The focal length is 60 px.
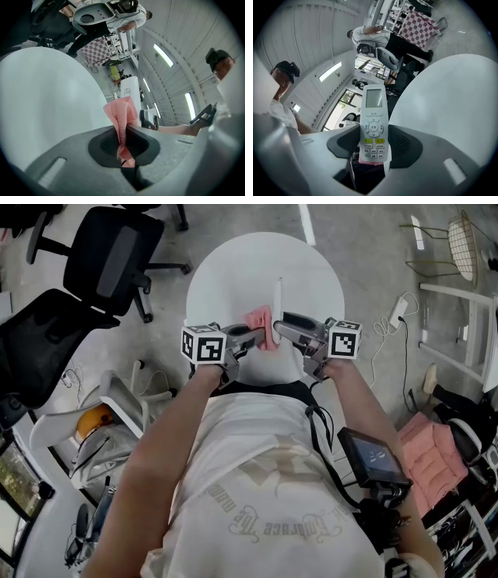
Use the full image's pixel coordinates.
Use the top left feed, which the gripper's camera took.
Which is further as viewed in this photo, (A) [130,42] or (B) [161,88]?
(B) [161,88]

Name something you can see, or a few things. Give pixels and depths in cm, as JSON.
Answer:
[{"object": "pink cloth", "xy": [121, 116], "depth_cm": 9.4}]

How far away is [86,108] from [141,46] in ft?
13.843

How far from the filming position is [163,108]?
3401mm

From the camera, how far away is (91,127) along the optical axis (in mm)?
171

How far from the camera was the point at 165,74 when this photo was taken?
89.42 inches

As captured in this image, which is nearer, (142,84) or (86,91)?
(86,91)

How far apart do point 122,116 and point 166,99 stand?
3735 millimetres

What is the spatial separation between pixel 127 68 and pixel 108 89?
2.795 metres

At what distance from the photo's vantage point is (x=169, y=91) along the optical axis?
8.000 ft

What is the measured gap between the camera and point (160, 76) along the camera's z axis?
2741mm

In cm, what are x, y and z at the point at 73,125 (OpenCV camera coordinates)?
(-12.5, 7.3, 11.4)

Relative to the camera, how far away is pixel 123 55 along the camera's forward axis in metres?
3.174

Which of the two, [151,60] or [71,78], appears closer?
[71,78]

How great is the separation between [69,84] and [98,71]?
2271 millimetres

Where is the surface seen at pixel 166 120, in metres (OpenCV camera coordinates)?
(3.119, 1.659, 3.265)

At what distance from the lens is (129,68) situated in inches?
170.07

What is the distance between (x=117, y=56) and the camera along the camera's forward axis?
3.092 meters
